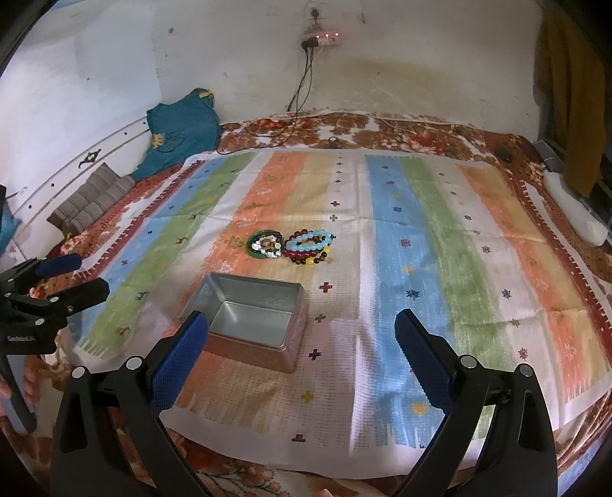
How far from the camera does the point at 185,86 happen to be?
974 millimetres

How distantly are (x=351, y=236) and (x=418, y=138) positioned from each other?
2.176ft

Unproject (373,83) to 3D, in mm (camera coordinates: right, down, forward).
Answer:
(308, -750, 832)

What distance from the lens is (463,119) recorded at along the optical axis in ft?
2.643

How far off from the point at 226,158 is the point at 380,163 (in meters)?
0.562

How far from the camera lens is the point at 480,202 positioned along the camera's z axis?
509mm

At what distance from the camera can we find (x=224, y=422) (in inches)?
8.02

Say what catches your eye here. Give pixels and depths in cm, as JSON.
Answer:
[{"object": "empty open metal tin", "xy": [249, 319], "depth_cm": 32.4}]

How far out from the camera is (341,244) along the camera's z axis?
42.6 centimetres

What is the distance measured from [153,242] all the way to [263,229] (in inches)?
10.98

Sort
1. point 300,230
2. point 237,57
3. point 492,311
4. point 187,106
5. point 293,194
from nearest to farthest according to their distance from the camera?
point 492,311, point 300,230, point 293,194, point 237,57, point 187,106

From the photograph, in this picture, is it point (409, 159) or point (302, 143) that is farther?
point (302, 143)

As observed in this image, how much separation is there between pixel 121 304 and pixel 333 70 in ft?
3.756

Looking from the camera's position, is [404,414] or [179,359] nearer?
[179,359]

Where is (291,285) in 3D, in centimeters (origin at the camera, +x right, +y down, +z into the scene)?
(-1.7, 4.3, 28.7)

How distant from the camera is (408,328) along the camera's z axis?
98mm

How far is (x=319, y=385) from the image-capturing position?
23.9 cm

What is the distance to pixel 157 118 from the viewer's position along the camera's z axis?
37.49 inches
